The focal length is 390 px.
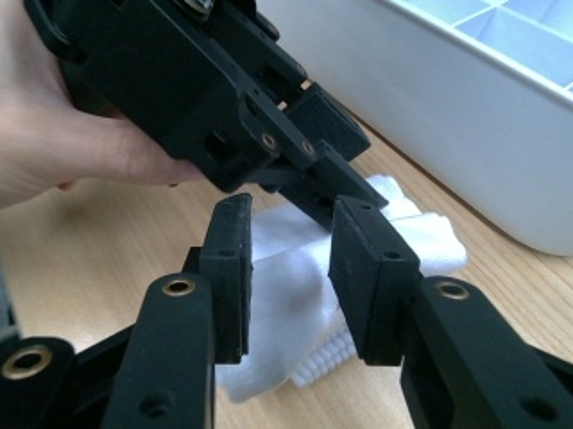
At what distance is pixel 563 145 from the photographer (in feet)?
0.520

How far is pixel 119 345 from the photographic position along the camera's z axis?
0.066m

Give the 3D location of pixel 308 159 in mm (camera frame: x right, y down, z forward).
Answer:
(7, -17, 125)

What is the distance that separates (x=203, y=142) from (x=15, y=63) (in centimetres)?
6.4

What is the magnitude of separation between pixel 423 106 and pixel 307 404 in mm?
152

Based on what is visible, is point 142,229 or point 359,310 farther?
point 142,229

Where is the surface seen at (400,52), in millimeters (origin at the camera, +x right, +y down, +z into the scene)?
(56, -80, 196)

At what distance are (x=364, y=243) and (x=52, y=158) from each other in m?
0.100

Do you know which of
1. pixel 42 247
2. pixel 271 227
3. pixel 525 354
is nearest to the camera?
pixel 525 354

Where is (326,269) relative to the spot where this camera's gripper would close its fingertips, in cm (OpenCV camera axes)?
(1.1, 1.1, 1.0)

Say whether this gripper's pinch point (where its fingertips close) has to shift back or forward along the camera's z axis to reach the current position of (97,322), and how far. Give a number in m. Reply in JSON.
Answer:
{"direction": "forward", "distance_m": 0.058}

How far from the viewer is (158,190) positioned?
0.212 metres

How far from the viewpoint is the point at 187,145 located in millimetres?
108

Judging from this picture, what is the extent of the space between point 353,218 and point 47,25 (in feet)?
0.302

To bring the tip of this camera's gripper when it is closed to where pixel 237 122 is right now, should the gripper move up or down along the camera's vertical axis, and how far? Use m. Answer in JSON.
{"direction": "up", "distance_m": 0.031}

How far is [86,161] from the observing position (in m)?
0.121

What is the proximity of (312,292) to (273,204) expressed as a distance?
0.098m

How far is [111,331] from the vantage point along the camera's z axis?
0.555ft

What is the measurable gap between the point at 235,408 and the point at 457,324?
0.120 meters

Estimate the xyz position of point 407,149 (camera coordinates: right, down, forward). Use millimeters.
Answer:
(68, -37, 225)

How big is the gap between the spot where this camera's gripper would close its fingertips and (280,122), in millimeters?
35

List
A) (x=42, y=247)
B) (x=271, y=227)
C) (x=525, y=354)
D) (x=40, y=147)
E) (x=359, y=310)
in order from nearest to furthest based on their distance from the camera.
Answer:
1. (x=525, y=354)
2. (x=359, y=310)
3. (x=40, y=147)
4. (x=271, y=227)
5. (x=42, y=247)

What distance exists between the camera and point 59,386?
0.052 meters

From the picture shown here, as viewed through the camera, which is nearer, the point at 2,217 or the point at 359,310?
the point at 359,310

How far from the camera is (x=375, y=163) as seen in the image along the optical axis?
0.748 ft

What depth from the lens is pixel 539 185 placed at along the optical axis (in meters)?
0.174

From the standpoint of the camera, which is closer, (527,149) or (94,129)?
(94,129)
